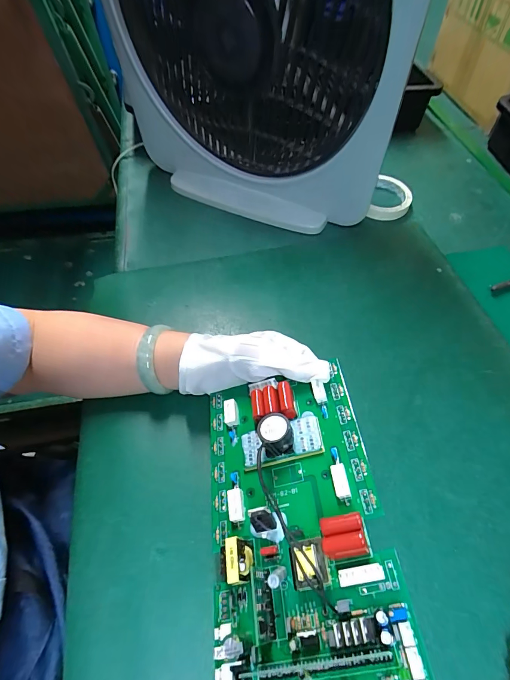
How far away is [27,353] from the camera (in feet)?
1.12

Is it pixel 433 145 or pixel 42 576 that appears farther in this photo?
pixel 433 145

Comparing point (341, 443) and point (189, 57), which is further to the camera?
point (189, 57)

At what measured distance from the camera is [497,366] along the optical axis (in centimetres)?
38.9

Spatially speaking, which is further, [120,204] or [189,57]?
[120,204]

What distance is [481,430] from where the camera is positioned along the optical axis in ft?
1.13

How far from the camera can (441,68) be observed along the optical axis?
827 mm

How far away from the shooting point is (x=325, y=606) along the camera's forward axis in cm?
19.8

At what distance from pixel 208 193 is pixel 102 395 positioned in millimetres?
353

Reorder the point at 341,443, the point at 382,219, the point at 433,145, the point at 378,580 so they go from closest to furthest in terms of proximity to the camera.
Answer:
1. the point at 378,580
2. the point at 341,443
3. the point at 382,219
4. the point at 433,145

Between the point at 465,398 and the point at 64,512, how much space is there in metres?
0.47

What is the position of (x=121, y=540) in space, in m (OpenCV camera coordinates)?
(-0.115, 0.177, 0.295)

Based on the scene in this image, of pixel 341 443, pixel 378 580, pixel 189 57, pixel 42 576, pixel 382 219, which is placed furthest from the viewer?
pixel 382 219

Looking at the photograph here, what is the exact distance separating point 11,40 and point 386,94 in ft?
2.03

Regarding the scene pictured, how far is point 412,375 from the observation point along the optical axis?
381 millimetres

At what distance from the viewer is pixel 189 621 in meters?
0.26

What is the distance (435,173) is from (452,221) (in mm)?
147

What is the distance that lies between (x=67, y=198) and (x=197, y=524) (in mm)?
889

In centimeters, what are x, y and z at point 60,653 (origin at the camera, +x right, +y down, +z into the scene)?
(-17.9, 29.2, 31.1)

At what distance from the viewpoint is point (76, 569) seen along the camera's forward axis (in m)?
0.29

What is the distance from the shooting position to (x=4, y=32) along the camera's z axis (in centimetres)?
60.5

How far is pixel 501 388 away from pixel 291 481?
29.1cm

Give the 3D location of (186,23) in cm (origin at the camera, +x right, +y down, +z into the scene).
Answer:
(-7.3, -35.0, 41.1)
